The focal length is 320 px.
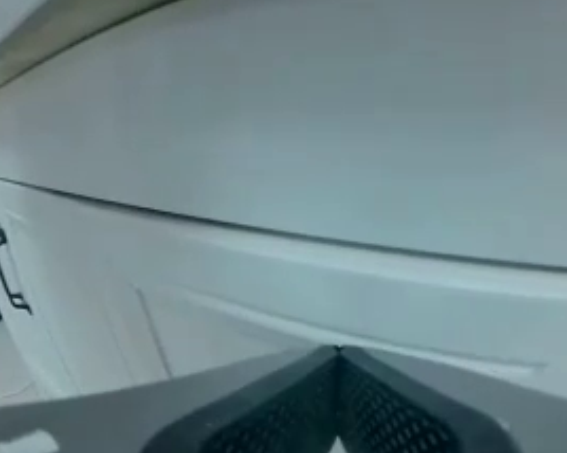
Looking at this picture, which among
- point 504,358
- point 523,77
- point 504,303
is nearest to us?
point 523,77

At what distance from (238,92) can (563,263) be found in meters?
0.109

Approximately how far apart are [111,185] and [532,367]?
0.666ft

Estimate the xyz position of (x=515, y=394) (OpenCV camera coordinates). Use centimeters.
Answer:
(5.6, 4.5, 6.4)

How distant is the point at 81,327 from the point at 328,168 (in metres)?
0.278

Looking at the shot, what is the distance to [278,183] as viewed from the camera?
0.103 meters

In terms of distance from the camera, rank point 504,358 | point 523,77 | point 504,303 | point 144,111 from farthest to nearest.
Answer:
1. point 144,111
2. point 504,358
3. point 504,303
4. point 523,77

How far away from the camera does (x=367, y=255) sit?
9.8cm

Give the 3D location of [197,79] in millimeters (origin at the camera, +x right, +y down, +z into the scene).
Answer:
(-31, -50, 105)

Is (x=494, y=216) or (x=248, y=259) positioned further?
(x=248, y=259)

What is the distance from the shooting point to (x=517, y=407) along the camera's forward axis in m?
0.060

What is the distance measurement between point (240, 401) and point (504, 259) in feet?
0.258

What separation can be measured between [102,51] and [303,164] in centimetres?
11.2

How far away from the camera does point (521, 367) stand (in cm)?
9.7

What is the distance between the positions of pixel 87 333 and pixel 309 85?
28.1 centimetres

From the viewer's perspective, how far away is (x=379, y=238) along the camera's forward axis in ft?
0.300

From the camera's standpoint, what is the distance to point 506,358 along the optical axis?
0.324 feet

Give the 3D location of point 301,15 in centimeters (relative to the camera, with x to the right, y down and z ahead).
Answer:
(0.3, -5.8, 7.8)

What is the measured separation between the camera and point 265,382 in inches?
3.46

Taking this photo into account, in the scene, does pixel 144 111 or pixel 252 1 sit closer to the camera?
pixel 252 1

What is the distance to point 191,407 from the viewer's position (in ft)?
0.242

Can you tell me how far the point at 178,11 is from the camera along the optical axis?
9.9 centimetres

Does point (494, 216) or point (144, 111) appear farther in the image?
point (144, 111)
